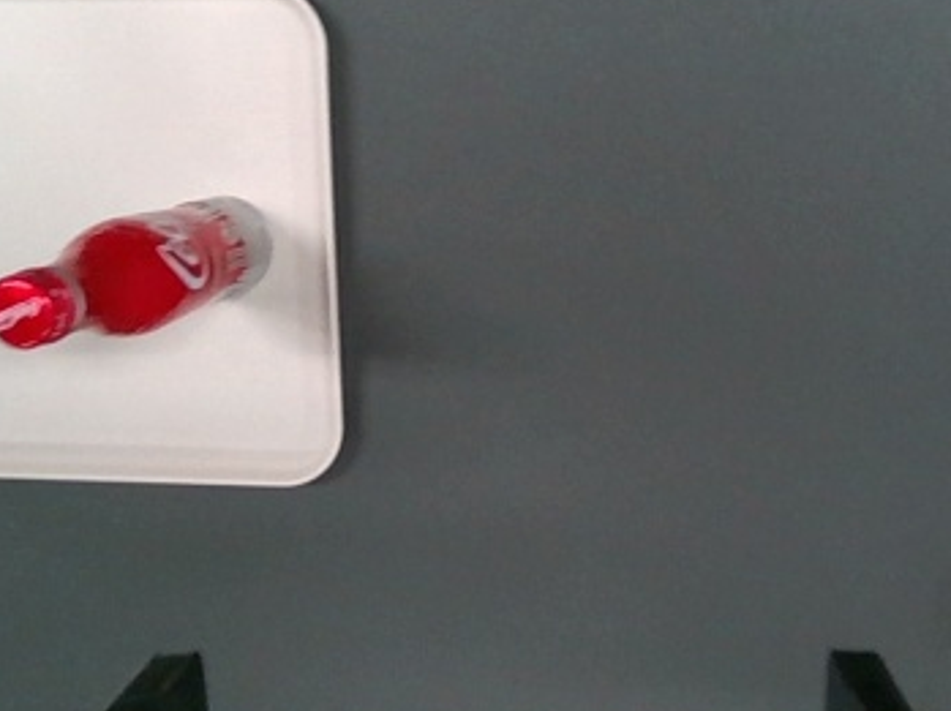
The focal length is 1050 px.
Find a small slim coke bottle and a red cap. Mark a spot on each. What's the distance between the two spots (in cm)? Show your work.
Small slim coke bottle: pixel (137, 271), depth: about 43.4 cm
Red cap: pixel (34, 303), depth: about 39.1 cm
Difference across the image: about 2.6 cm
Depth difference = 43.4 - 39.1 = 4.3 cm
Straight-line distance = sqrt(difference across the image^2 + depth difference^2) = sqrt(2.6^2 + 4.3^2) = 5.0 cm
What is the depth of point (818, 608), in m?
0.577
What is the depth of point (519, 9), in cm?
52.7
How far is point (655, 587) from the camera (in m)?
0.581
